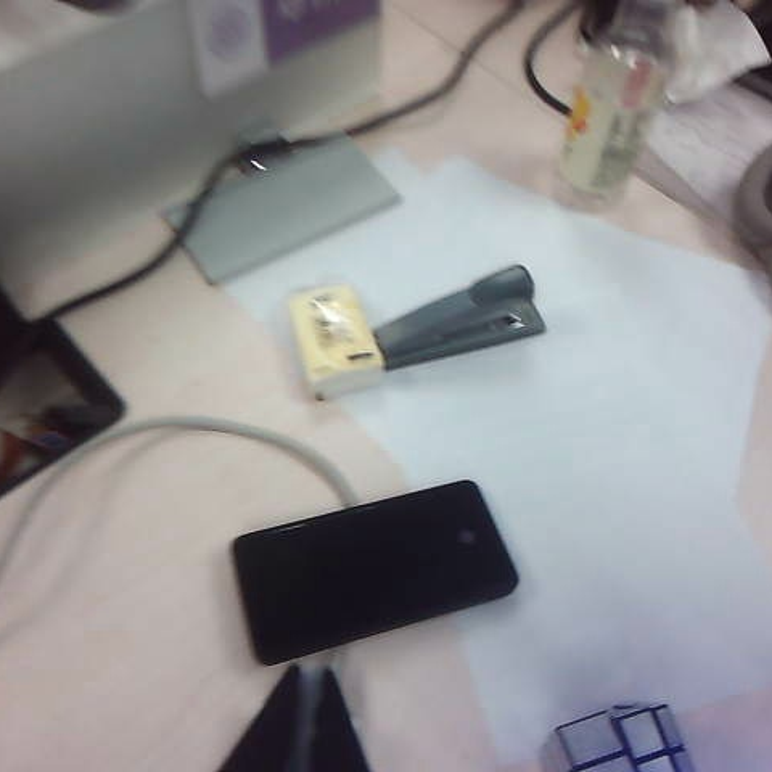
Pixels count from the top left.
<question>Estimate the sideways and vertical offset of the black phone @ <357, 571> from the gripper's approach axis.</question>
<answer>7 millimeters to the left, 239 millimeters down.</answer>
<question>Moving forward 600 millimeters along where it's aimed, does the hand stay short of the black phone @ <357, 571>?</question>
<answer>No.</answer>
